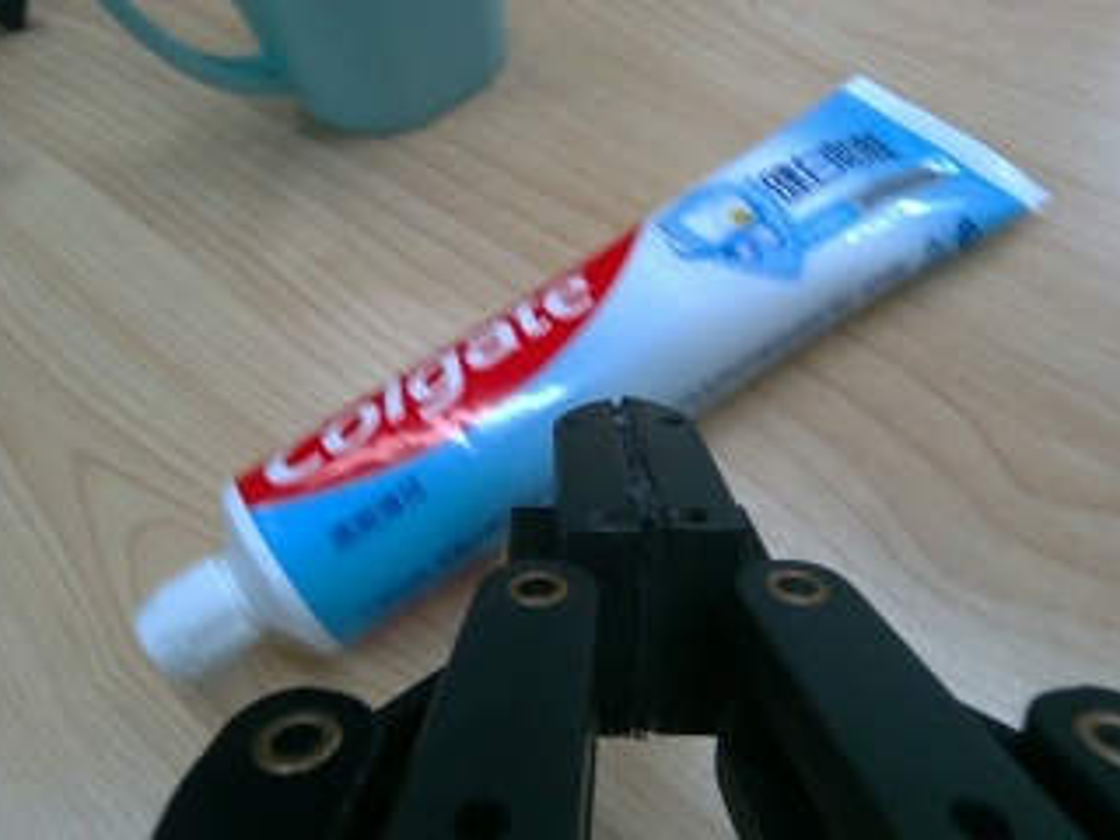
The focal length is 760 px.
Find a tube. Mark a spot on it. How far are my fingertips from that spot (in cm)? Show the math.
Where the fingertips would meet: at (611, 463), depth ≈ 11.2 cm
Tube: at (582, 369), depth ≈ 14.3 cm
Ahead = object depth - fingertip depth = 14.3 - 11.2 = 3.1 cm
Right of the fingertips ≈ -0.3 cm
Down from the fingertips ≈ -1.6 cm
Straight-line distance = √(ahead² + right² + down²) = √(3.1² + (-0.3)² + (-1.6)²) = 3.5 cm
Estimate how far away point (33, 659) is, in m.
0.16
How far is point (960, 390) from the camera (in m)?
0.16
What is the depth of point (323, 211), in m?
0.22
